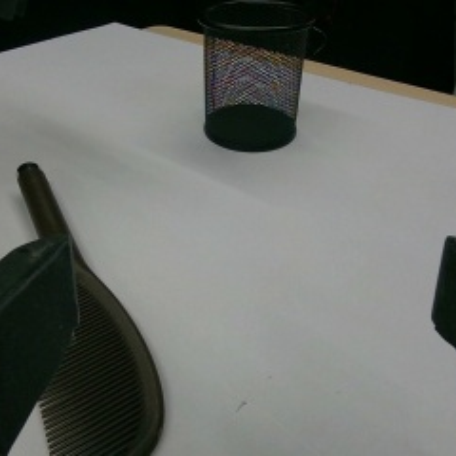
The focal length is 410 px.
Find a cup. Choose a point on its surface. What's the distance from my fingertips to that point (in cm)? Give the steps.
Where the fingertips would meet: pixel (250, 251), depth ≈ 11.2 cm
Cup: pixel (255, 31), depth ≈ 27.9 cm
Ahead = object depth − fingertip depth = 27.9 − 11.2 = 16.7 cm
Right of the fingertips ≈ 1.7 cm
Down from the fingertips ≈ -13.9 cm
Distance = √(ahead² + right² + down²) = √(16.7² + 1.7² + (-13.9)²) = 21.8 cm
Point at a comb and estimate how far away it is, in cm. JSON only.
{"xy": [101, 396], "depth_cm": 17.8}
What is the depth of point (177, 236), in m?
0.27
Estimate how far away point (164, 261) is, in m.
0.25
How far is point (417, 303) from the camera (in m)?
0.22
